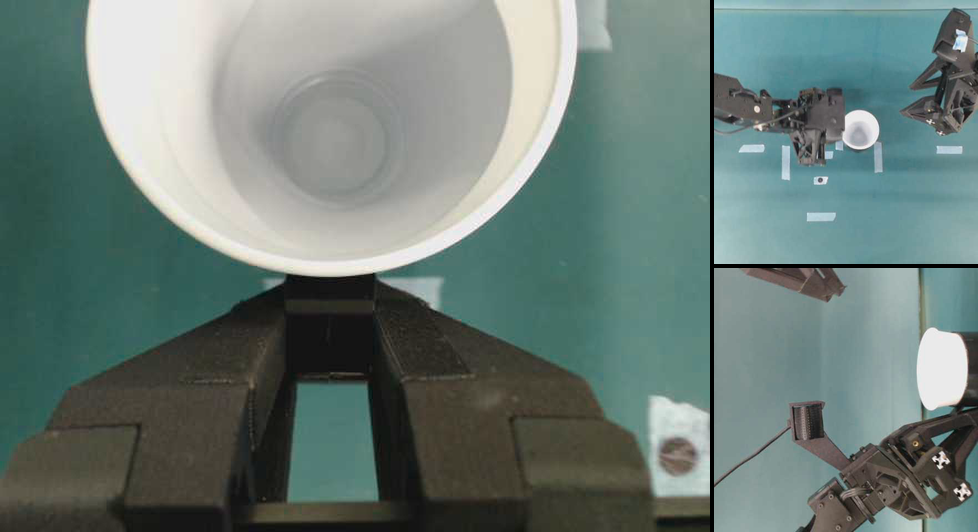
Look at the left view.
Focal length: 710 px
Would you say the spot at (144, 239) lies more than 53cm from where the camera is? no
